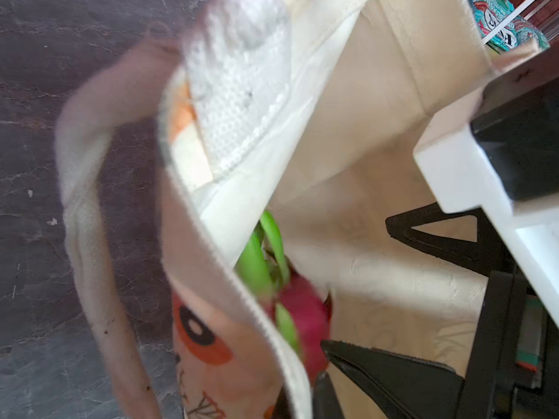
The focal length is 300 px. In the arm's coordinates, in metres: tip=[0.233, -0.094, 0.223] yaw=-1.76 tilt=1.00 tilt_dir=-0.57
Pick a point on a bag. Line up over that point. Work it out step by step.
Bag: at (317, 72)
Going straight down, the gripper lands at: (180, 378)
Offset right in the picture ≈ -0.010 m (as if seen from straight overhead; perspective puts the point's pixel right of the landing spot)
Offset up in the picture ≈ 0.096 m
Picture right, in the arm's axes = (cos(yaw), sin(yaw)) = (cos(-1.76), sin(-1.76)) = (-0.188, -0.982)
Picture up, in the arm's axes = (-sin(yaw), cos(yaw)) = (0.982, -0.188)
Move = offset right × picture right + offset up × picture up = -0.010 × (-0.188, -0.982) + 0.096 × (0.982, -0.188) = (0.096, -0.008) m
Goal = tip + move = (0.233, -0.094) + (0.096, -0.008) = (0.329, -0.102) m
Distance to move = √(0.096² + (-0.008)²) = 0.096 m
Already lined up (within 0.02 m)? 0.096 ≥ 0.02, so no
